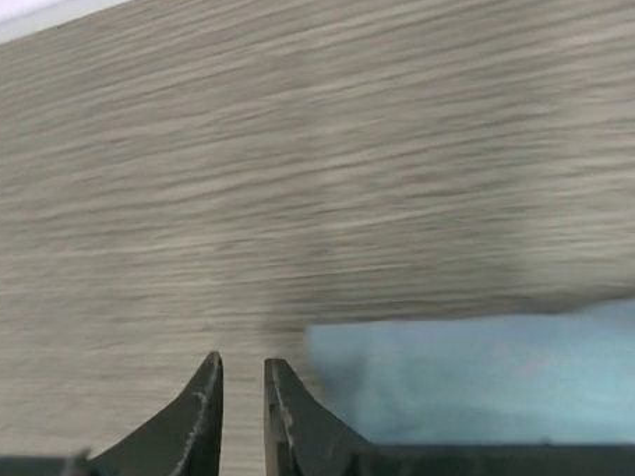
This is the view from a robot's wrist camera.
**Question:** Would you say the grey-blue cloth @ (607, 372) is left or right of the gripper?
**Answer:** Right.

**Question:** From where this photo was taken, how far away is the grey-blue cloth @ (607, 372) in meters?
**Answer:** About 0.133 m.

